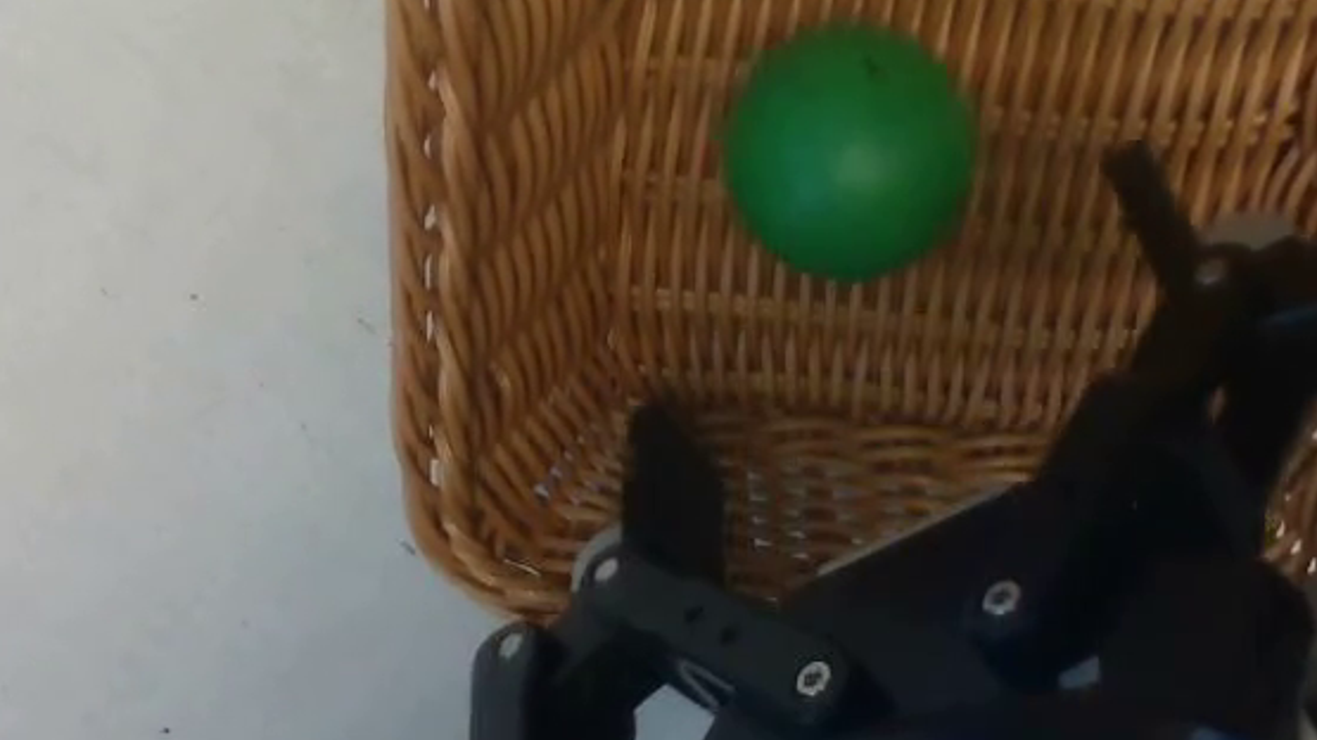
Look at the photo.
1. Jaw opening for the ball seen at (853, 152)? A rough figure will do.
5 centimeters
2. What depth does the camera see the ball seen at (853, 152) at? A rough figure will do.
25 centimeters
